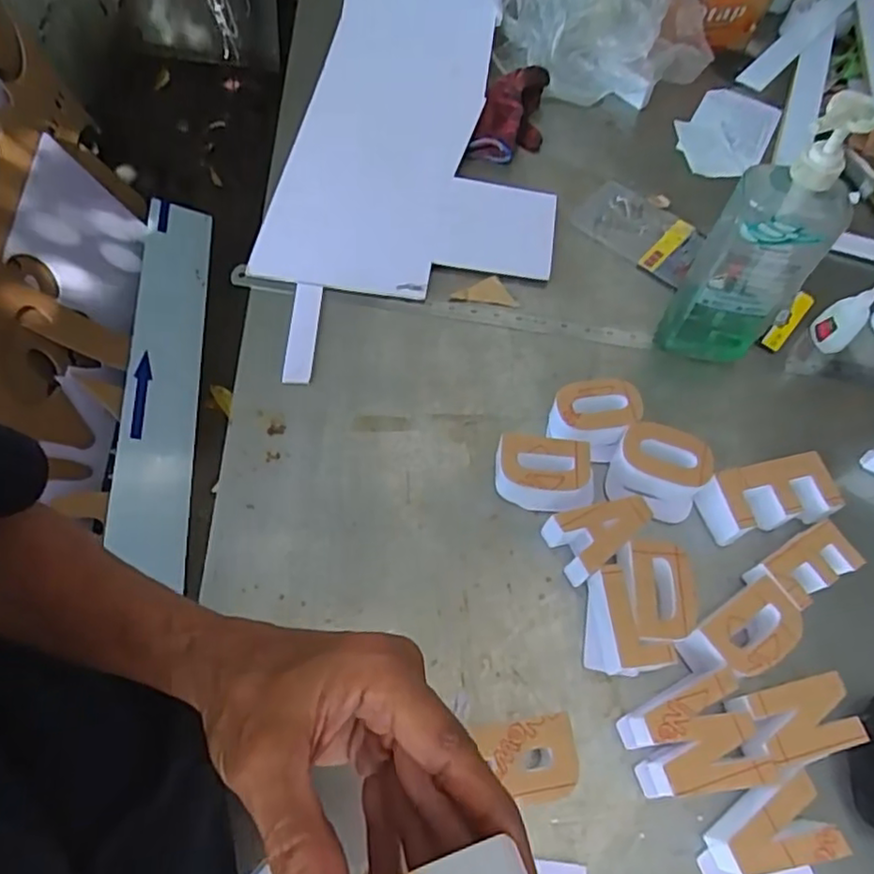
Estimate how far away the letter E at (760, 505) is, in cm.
60.3
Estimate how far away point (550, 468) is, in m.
0.57
